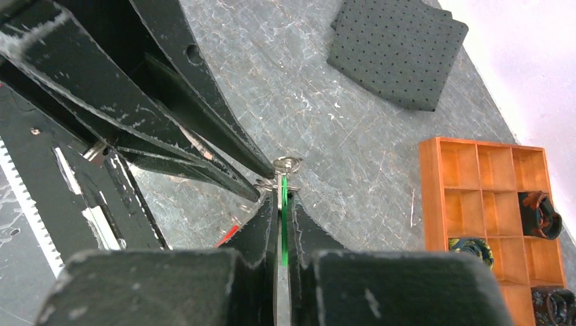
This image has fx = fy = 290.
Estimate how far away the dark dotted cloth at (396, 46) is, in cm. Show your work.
True size ≈ 23.1 cm
Opposite edges: (338, 23), (450, 69)
Apparent size = √((450 − 338)² + (69 − 23)²) = 121 px
Distance = focal length × true size / apparent size = 290 × 23.1 / 121 = 55.4 cm
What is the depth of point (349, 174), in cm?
51.0
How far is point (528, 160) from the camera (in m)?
0.592
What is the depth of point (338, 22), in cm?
53.1
